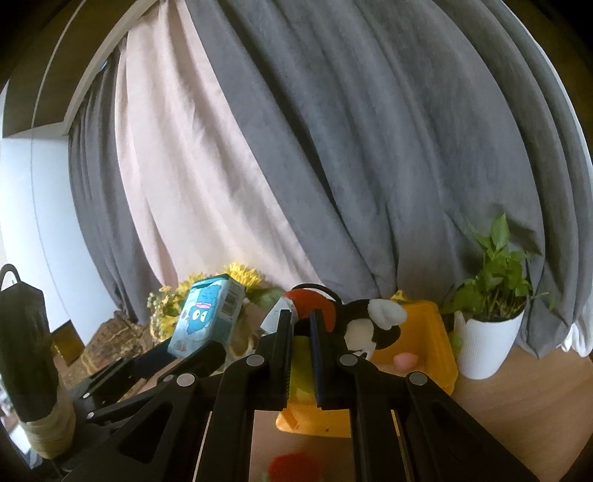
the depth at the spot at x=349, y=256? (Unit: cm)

44.5

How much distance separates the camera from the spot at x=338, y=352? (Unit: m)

0.085

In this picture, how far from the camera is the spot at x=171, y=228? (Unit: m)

0.538

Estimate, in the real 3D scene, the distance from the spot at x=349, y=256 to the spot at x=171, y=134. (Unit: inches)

20.8

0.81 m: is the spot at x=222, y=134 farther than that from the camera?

No.

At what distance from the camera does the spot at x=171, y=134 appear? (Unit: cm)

45.7

